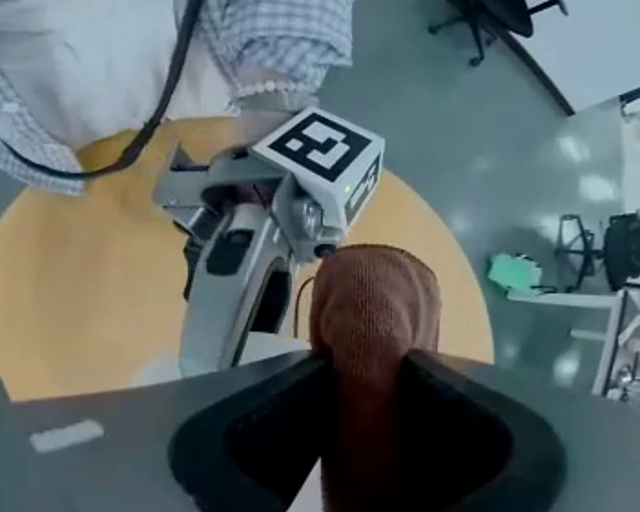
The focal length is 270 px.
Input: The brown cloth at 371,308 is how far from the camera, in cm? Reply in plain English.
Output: Its depth is about 10.7 cm.
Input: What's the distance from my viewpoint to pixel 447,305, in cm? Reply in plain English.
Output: Approximately 48.0 cm.
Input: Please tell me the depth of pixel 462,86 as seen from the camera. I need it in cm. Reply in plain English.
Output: Looks like 133.6 cm.
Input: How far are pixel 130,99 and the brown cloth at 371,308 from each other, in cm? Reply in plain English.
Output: Estimated: 42.6 cm.
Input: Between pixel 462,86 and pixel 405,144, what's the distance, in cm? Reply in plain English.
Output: Approximately 65.7 cm.
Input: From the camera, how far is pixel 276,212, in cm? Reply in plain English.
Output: About 15.7 cm.
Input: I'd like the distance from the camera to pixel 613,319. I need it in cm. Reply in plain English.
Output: Pixel 613,319 sits about 81.9 cm away.
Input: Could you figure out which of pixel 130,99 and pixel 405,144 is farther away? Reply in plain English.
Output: Pixel 405,144 is further.
